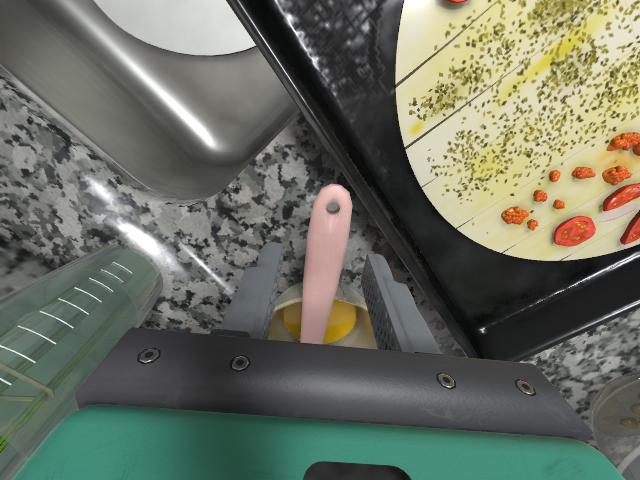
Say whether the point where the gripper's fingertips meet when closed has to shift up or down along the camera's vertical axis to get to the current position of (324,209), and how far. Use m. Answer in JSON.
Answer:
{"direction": "up", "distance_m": 0.029}

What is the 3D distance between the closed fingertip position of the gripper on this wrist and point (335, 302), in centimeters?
8.5

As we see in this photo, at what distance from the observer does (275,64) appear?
0.497 ft

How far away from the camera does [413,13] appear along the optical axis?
0.167m

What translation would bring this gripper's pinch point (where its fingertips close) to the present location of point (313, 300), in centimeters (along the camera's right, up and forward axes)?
(-0.6, -2.4, 1.1)

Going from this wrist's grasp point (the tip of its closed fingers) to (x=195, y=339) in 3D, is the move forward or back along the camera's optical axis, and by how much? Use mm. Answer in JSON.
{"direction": "back", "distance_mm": 92}

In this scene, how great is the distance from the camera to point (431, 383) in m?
0.069

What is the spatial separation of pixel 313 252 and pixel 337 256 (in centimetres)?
1.4

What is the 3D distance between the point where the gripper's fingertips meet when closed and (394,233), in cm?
6.0

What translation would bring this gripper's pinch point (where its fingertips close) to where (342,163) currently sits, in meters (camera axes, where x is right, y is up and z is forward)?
(0.012, 0.060, 0.009)

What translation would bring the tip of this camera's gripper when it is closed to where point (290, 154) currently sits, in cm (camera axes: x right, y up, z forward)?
(-2.3, 7.4, 4.0)

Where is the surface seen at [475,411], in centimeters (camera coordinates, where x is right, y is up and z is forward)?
(3.5, -3.8, 6.4)

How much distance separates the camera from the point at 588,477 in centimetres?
5.4

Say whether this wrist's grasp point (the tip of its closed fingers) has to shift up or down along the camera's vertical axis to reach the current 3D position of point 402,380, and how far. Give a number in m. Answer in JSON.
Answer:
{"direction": "down", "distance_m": 0.021}

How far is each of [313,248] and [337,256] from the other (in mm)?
15

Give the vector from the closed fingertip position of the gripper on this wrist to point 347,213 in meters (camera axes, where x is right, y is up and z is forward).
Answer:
(0.013, 0.028, -0.012)

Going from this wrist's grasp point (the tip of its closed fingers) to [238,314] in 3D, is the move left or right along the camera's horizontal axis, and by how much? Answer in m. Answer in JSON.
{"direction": "left", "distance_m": 0.030}

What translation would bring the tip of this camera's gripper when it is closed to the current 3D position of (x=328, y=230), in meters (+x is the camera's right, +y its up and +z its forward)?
(0.003, 0.019, -0.008)

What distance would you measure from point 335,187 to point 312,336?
0.099m

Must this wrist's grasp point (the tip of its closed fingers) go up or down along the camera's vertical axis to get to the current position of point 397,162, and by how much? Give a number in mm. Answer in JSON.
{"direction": "up", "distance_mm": 69}
